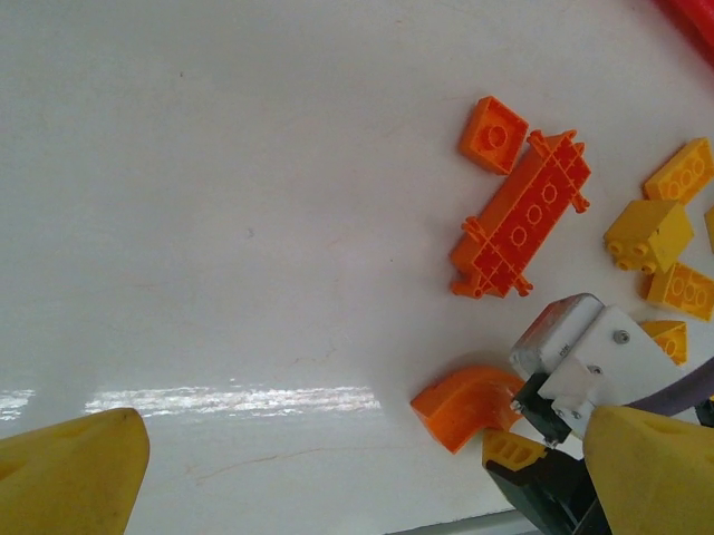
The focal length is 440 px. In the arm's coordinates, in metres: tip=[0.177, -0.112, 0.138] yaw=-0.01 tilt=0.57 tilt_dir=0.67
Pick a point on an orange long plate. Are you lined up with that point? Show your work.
Orange long plate: at (524, 215)
Going straight down, the gripper lands at: (245, 319)
Error right in the picture ≈ 0.149 m
Error up in the picture ≈ 0.046 m
Picture right, in the arm's axes = (cos(yaw), sin(yaw)) = (cos(-0.01), sin(-0.01)) = (1.000, -0.010)
Picture up, in the arm's axes = (-sin(yaw), cos(yaw)) = (0.010, 1.000)
Move = error right × picture right + error up × picture up = 0.149 × (1.000, -0.010) + 0.046 × (0.010, 1.000) = (0.149, 0.045) m
Target = tip + move = (0.177, -0.112) + (0.149, 0.045) = (0.326, -0.067) m
Length of the move = √(0.149² + 0.045²) = 0.156 m
Lined up (within 0.02 m)? 0.156 ≥ 0.02, so no
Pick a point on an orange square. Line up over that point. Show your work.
Orange square: at (491, 134)
Going straight down, the gripper lands at: (245, 319)
Error right in the picture ≈ 0.136 m
Error up in the picture ≈ 0.091 m
Picture right, in the arm's axes = (cos(yaw), sin(yaw)) = (cos(-0.01), sin(-0.01)) = (1.000, -0.010)
Picture up, in the arm's axes = (-sin(yaw), cos(yaw)) = (0.010, 1.000)
Move = error right × picture right + error up × picture up = 0.136 × (1.000, -0.010) + 0.091 × (0.010, 1.000) = (0.137, 0.090) m
Target = tip + move = (0.177, -0.112) + (0.137, 0.090) = (0.314, -0.022) m
Length of the move = √(0.137² + 0.090²) = 0.164 m
Lined up before the move (within 0.02 m)? 0.164 ≥ 0.02, so no
